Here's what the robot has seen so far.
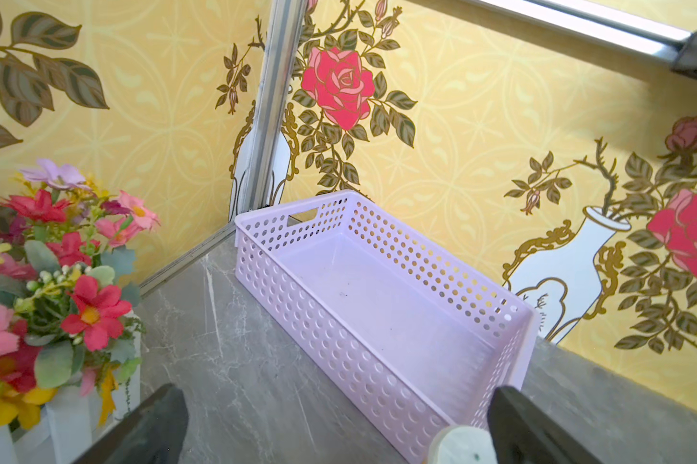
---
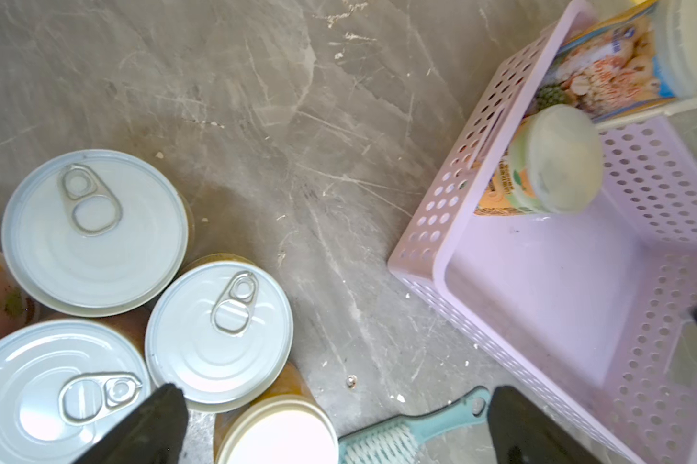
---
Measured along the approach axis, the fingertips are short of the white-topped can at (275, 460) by 0.033 m.
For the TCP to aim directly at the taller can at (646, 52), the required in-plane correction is 0.196 m right and 0.086 m up.
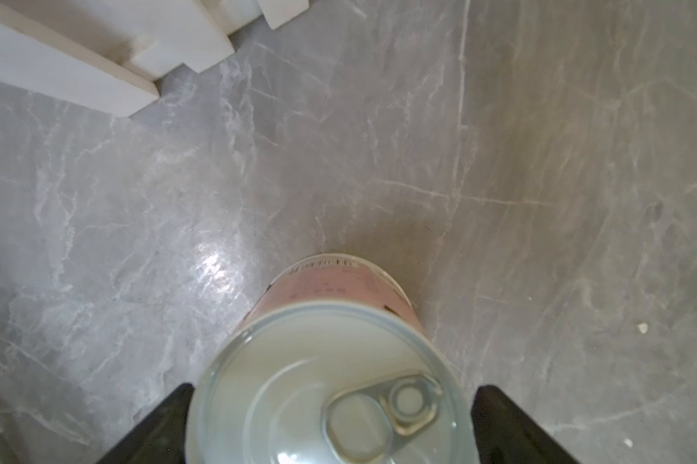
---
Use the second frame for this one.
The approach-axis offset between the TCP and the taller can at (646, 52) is 0.160 m.
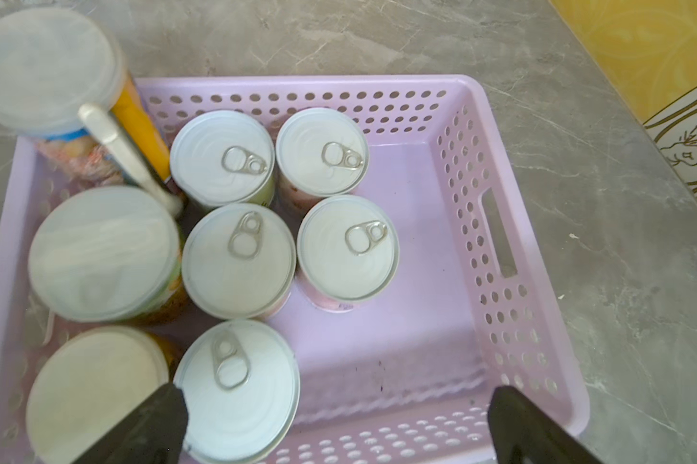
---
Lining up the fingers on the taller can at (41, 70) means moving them 0.136 m left and 0.080 m up.
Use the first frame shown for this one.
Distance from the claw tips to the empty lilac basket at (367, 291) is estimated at 0.401 m.
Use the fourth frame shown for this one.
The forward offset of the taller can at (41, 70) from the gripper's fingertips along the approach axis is 0.101 m.
